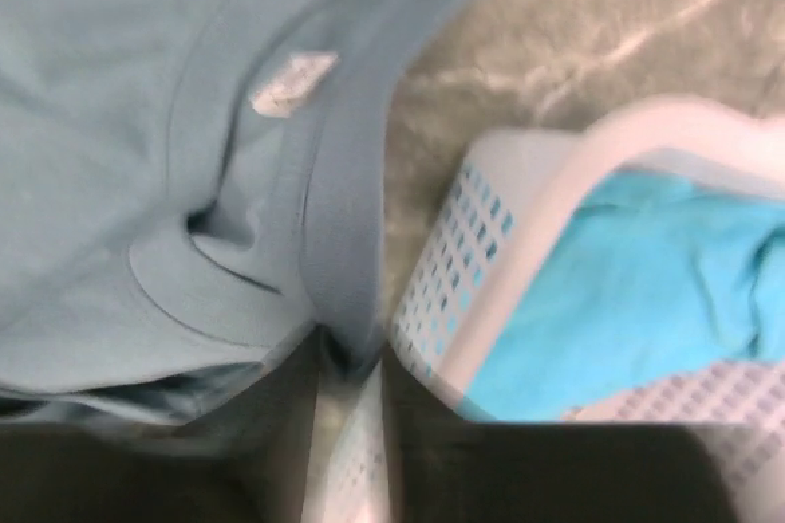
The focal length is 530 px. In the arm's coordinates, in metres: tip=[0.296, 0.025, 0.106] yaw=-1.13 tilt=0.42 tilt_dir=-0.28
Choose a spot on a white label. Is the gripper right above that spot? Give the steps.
White label: pixel (292, 85)
Going straight down, the gripper lands at: (347, 332)
Offset right in the image: about 0.001 m
Offset up in the image: about 0.049 m
Image right, in the arm's axes = (cos(yaw), sin(yaw)) = (cos(-1.13), sin(-1.13)) = (0.427, -0.904)
Image up, in the arm's axes = (-sin(yaw), cos(yaw)) = (0.904, 0.427)
Move = offset right * image right + offset up * image up = 0.001 * (0.427, -0.904) + 0.049 * (0.904, 0.427) = (0.045, 0.020) m
Target = tip + move = (0.296, 0.025) + (0.045, 0.020) = (0.341, 0.045) m
Distance to move = sqrt(0.045^2 + 0.020^2) = 0.049 m
Lined up (within 0.02 m)? 0.049 >= 0.02, so no
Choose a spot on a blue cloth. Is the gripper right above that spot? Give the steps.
Blue cloth: pixel (661, 279)
Going straight down, the gripper lands at: (347, 332)
Offset right in the image: about 0.172 m
Offset up in the image: about -0.049 m, after correcting for the viewing angle (in raw pixels, the point is above the landing spot)
Image right, in the arm's axes = (cos(yaw), sin(yaw)) = (cos(-1.13), sin(-1.13)) = (0.427, -0.904)
Image up, in the arm's axes = (-sin(yaw), cos(yaw)) = (0.904, 0.427)
Move = offset right * image right + offset up * image up = 0.172 * (0.427, -0.904) + (-0.049) * (0.904, 0.427) = (0.029, -0.176) m
Target = tip + move = (0.296, 0.025) + (0.029, -0.176) = (0.325, -0.151) m
Distance to move = sqrt(0.029^2 + (-0.176)^2) = 0.178 m
Lined up (within 0.02 m)? 0.178 >= 0.02, so no
